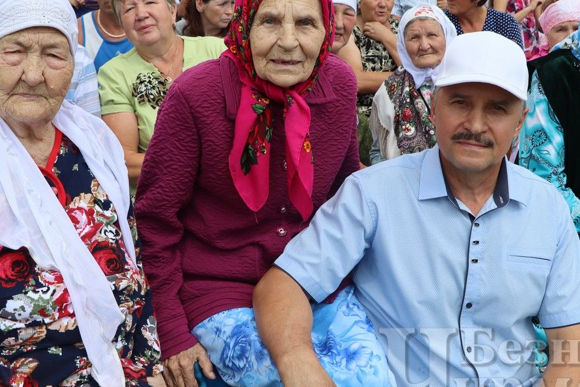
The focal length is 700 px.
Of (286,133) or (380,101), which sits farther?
(380,101)

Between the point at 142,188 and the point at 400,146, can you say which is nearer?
the point at 142,188

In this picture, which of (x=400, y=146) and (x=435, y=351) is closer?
(x=435, y=351)

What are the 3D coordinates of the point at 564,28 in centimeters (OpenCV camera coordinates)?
(196, -118, 490)

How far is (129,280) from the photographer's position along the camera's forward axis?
2.10 meters

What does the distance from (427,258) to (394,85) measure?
7.27 ft

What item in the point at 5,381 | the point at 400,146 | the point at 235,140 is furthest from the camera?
the point at 400,146

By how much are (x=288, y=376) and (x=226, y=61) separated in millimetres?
1047

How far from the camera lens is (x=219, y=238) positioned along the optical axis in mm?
2336

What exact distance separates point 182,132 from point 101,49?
238cm

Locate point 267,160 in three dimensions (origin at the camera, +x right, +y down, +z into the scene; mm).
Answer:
(-73, -106, 2239)

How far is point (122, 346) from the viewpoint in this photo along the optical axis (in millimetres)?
2097

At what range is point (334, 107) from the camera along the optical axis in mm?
2398

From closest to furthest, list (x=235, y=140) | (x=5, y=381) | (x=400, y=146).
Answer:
1. (x=5, y=381)
2. (x=235, y=140)
3. (x=400, y=146)

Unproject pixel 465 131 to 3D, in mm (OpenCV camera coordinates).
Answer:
(512, -182, 2022)

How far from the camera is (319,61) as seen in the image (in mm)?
2300

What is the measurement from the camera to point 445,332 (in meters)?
2.04

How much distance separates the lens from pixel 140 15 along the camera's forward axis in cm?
358

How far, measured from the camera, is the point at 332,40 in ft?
7.72

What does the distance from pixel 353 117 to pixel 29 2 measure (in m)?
1.12

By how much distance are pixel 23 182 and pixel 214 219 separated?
0.64 metres

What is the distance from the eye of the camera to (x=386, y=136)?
404cm

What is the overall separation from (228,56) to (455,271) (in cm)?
102
